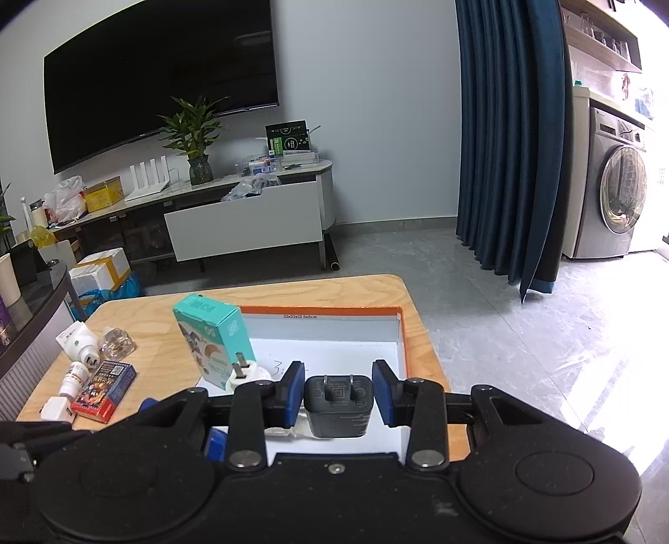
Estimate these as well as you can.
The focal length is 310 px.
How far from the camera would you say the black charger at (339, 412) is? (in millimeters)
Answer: 117
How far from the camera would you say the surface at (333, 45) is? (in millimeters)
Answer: 1133
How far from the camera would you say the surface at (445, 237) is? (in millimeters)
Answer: 1608
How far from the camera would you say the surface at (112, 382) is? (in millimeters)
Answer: 297
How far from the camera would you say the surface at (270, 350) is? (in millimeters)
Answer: 363
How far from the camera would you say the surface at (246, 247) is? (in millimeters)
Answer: 1172
